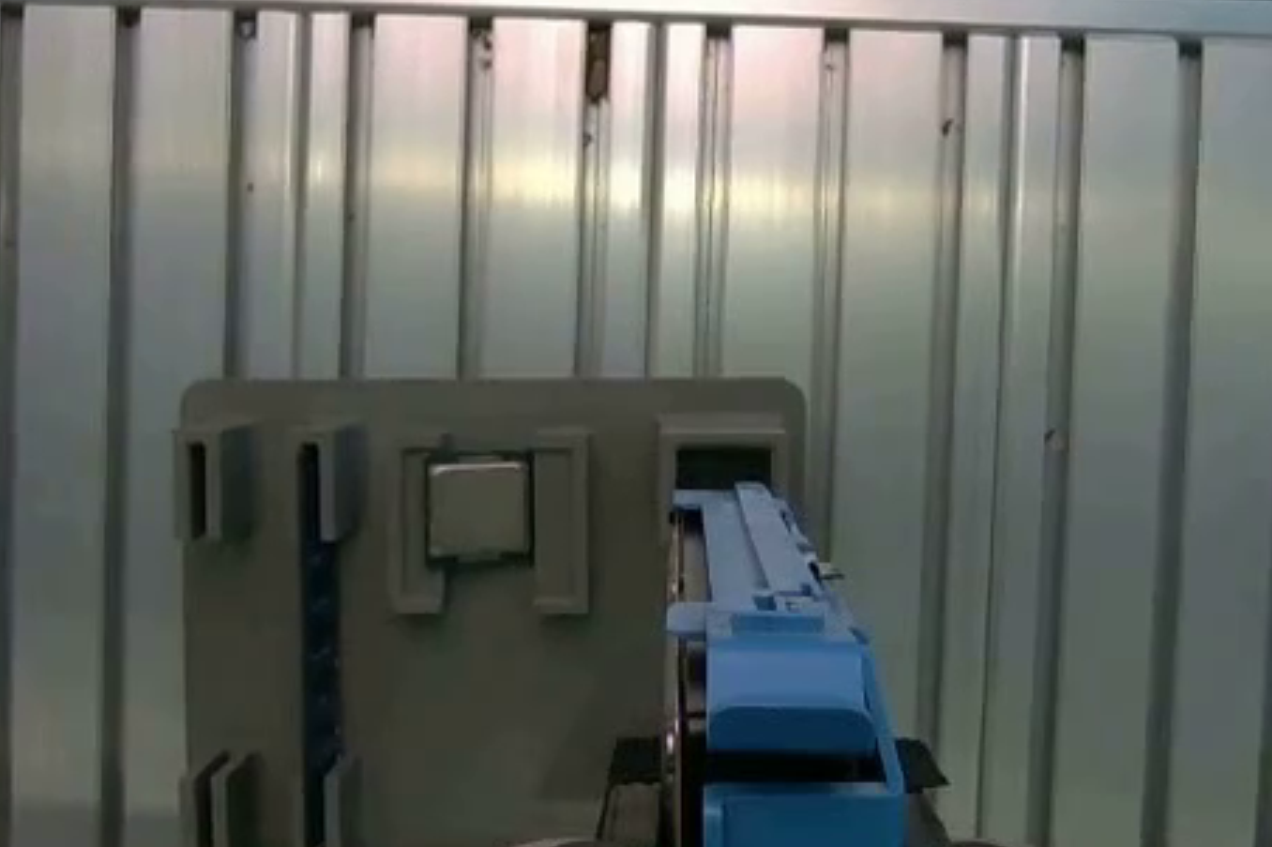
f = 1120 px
Q: Can I get the width of the small chip (centimetres)?
A: 3.1cm.
Q: need distance the grey stand @ column 361, row 600 to the small chip @ column 474, row 507
Answer in centimetres.
A: 5.2cm.
Q: Need depth of the small chip from the camera. Answer in centimetres.
A: 36.0cm.
Q: Quick one: depth of the grey stand (centimetres)?
A: 37.0cm.
